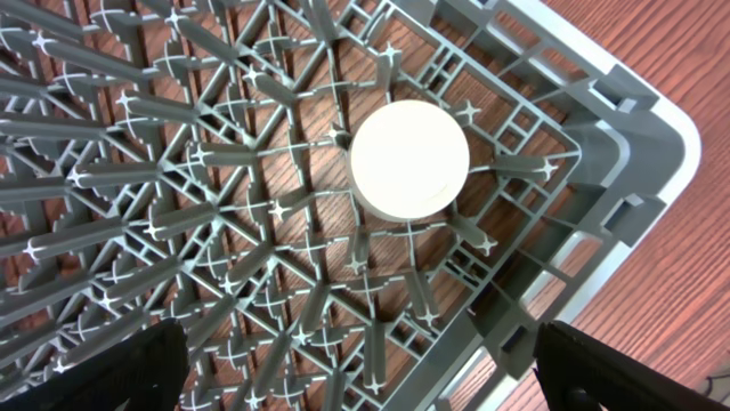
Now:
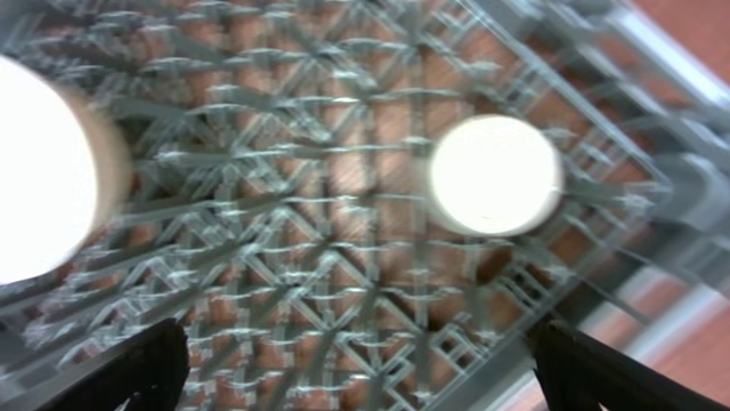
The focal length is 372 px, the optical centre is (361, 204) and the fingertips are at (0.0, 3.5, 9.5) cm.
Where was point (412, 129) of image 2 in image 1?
[335, 123]
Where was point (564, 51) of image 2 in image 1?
[475, 34]
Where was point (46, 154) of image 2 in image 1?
out of view
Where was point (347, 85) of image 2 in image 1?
[259, 85]
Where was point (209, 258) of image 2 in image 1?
[136, 282]
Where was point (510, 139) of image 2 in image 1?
[418, 122]
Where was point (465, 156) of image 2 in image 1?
[378, 144]
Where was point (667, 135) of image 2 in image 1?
[576, 105]
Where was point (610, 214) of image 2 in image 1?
[537, 185]
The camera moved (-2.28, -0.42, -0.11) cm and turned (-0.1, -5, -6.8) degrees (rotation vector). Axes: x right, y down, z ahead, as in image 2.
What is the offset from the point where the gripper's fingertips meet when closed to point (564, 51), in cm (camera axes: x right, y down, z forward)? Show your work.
In image 1: (475, 34)
Lens distortion: small
Without the rotation = (475, 34) rotated by (0.1, 5, 6.8) degrees = (532, 45)
Parallax in x = 532 - 564 = -32 px
Pixels from centre = 532 - 361 = 171 px
Depth = (focal length * move right - pixels from centre * move ahead) / parallax = (372 * (-2.28) - 171 * (-0.11)) / (-32) = (-848.16 - (-18.81)) / (-32) = -829.35 / (-32) = 25.9 cm
Right of the camera ≈ 14.3 cm
Down from the camera ≈ -10.7 cm
From the fingertips = (right, down, depth) - fingertips = (14.3, -10.7, 25.9) - (0.0, 3.5, 9.5) = (14.3, -14.2, 16.4) cm
If I closed now, would that point be between the fingertips? no
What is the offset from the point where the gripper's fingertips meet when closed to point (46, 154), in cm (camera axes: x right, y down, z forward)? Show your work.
In image 1: out of view, so can't triangulate
Estimated depth ≈ 20.1 cm
Right of the camera ≈ -17.3 cm
Down from the camera ≈ -2.7 cm
From the fingertips = (right, down, depth) - fingertips = (-17.3, -2.7, 20.1) - (0.0, 3.5, 9.5) = (-17.3, -6.2, 10.6) cm
If I closed now, would that point be between the fingertips? no
